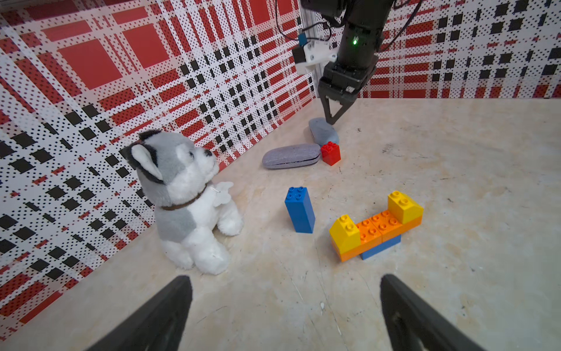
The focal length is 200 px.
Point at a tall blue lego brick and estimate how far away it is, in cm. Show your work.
Location: (300, 209)
Edges: (293, 187), (306, 233)
Size in the image = √((306 − 293)² + (233 − 187)²) = 48 px
Actual size ≈ 8.4 cm
Distance = focal length × actual size ÷ size in the image = 200 × 8.4 ÷ 48 = 35.0 cm
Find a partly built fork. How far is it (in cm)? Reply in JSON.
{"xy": [376, 228], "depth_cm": 28.1}
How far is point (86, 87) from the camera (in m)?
0.400
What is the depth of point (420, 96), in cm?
66.7
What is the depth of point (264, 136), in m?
0.708
